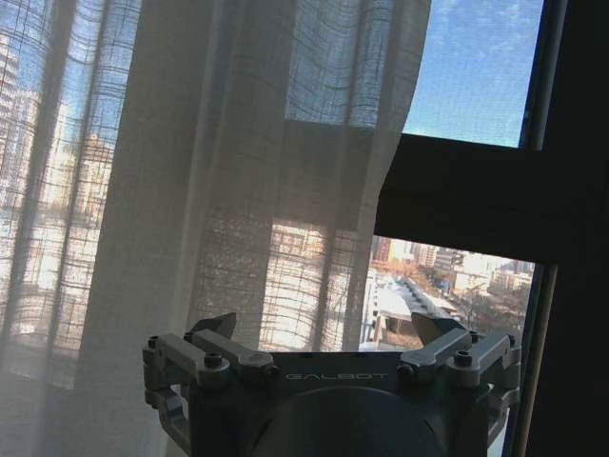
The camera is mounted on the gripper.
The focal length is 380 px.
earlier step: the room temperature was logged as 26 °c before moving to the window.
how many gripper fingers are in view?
two fingers

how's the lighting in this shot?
it's backlit, with bright daylight outside and the gripper and window frame looking dark.

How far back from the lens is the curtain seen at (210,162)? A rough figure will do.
~384 mm

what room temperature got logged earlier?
it was logged as 26 °c.

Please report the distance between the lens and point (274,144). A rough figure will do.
~377 mm

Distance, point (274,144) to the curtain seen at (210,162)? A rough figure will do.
~68 mm

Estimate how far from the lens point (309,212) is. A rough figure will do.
~380 mm

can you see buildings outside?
yes, there are buildings visible outside.

